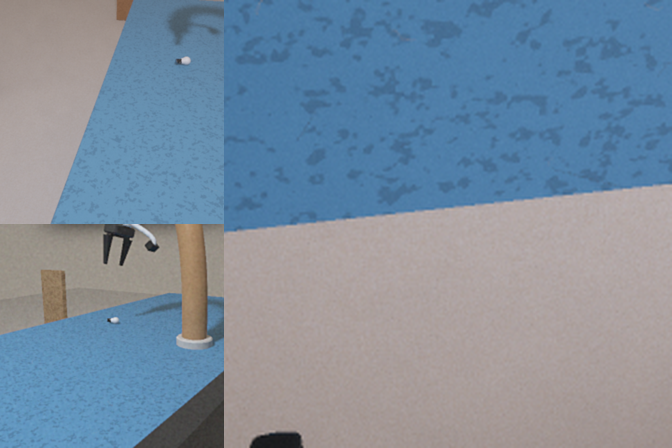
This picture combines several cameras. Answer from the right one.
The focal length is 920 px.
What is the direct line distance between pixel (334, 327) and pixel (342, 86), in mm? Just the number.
1372

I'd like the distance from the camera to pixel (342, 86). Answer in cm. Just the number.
32.0

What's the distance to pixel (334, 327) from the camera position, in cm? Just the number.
166.2

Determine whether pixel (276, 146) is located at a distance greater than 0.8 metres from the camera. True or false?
False

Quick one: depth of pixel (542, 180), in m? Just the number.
0.385

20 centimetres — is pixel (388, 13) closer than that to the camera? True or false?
False

